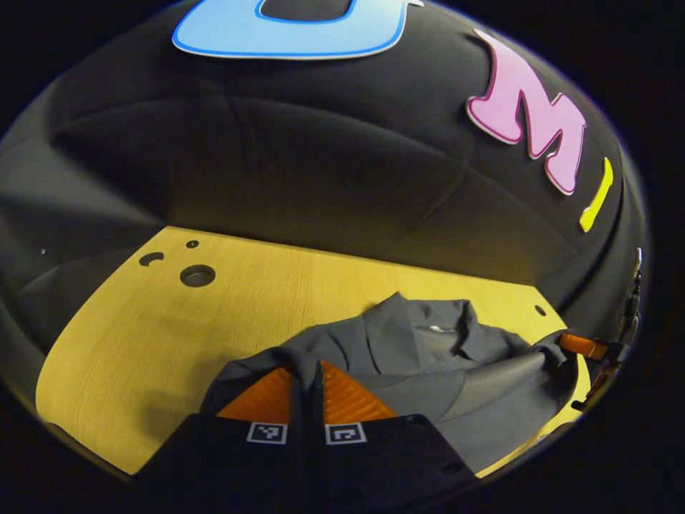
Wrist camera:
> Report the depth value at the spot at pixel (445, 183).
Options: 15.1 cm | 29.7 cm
29.7 cm
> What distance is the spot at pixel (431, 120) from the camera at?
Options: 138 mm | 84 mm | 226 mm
226 mm
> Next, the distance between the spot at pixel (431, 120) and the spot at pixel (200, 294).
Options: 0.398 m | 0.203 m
0.398 m
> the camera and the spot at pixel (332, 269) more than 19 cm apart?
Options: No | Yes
Yes
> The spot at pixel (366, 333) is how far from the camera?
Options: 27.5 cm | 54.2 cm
27.5 cm
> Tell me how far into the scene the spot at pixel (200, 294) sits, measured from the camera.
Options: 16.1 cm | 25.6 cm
25.6 cm
